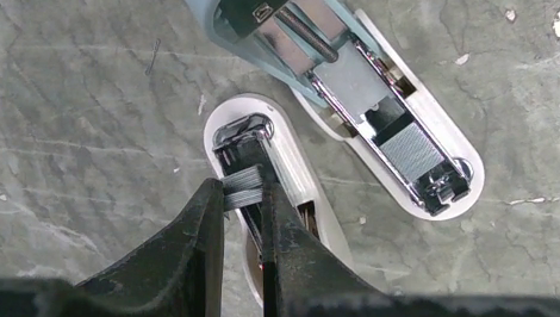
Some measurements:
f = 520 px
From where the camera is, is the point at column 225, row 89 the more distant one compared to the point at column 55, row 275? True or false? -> false
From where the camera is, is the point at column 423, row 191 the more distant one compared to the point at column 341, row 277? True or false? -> true
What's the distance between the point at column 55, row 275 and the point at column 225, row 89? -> 9.9 cm
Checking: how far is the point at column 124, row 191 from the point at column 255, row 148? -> 5.3 cm
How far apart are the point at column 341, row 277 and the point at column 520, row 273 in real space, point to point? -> 10.8 cm
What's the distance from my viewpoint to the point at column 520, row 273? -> 16.6 cm
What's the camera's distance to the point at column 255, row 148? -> 15.9 cm
